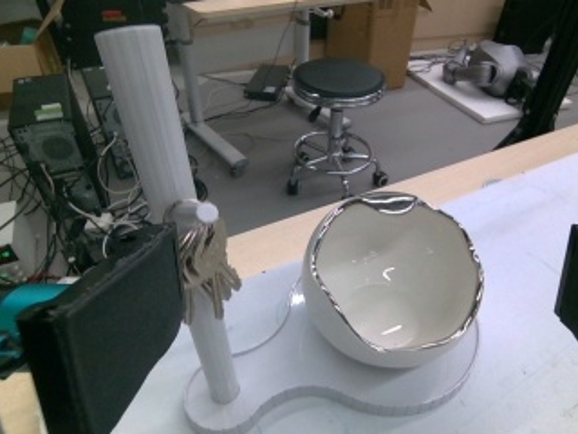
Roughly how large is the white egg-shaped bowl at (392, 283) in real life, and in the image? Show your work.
Real span ≈ 12.7 cm
Edge pixels: (311, 236), (469, 325)
Span in pixels = √((469 − 311)² + (325 − 236)²) = 181 px
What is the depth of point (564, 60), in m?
1.249
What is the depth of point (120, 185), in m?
1.515
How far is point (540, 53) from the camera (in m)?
3.029
